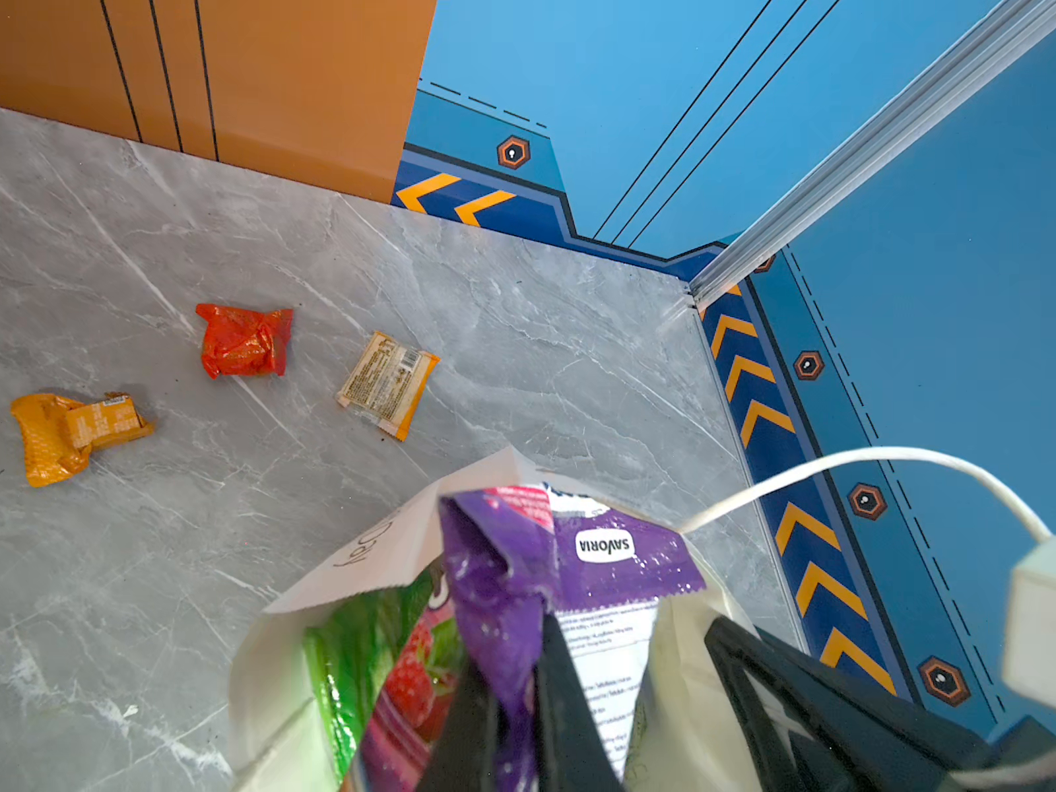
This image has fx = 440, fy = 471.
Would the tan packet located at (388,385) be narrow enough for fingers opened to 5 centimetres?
No
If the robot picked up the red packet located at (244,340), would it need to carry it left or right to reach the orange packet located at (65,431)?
Left
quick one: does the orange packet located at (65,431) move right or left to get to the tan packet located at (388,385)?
Right
